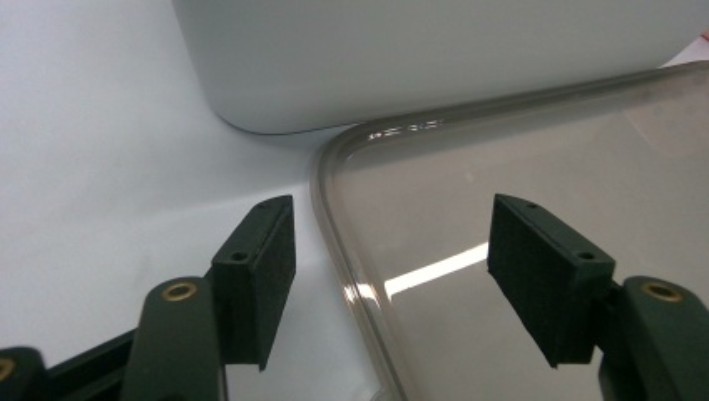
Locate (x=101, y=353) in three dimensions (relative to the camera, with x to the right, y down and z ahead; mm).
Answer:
(-40, 24, 56)

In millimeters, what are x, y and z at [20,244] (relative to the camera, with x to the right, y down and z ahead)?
(-106, 14, 115)

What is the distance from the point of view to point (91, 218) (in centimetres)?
12.3

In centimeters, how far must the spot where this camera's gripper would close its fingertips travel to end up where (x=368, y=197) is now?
3.4

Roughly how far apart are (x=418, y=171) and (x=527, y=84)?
81 mm

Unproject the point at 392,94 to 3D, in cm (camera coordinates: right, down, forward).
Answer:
(1.6, -4.4, 15.2)

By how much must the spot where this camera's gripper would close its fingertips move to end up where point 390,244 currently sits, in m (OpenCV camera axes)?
(0.003, 0.010, 0.023)

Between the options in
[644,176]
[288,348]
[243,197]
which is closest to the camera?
[288,348]

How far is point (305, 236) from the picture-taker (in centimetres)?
13.2

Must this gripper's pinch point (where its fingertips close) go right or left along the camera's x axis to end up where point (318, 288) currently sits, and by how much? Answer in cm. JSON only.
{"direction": "left", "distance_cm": 2.2}

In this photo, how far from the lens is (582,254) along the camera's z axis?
0.068 meters

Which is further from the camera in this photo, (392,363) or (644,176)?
(644,176)

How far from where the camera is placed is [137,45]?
172 mm

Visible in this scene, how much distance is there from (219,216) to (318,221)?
3.6 centimetres

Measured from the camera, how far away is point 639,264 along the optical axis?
0.487 feet

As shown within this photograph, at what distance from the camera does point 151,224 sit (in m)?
0.125

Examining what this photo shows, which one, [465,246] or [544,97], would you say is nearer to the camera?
[465,246]

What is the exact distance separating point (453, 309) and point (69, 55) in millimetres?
197

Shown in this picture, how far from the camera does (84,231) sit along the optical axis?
12.0cm

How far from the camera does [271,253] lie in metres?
0.076

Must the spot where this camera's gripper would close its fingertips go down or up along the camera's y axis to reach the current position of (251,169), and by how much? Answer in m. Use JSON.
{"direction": "up", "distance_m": 0.019}

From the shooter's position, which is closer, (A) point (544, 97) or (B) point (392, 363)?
(B) point (392, 363)

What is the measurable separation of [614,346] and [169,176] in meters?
0.141

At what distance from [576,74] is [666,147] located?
0.207 ft

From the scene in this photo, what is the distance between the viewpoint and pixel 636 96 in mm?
216

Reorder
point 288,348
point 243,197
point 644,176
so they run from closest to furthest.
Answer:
point 288,348, point 243,197, point 644,176

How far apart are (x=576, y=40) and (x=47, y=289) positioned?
229 millimetres
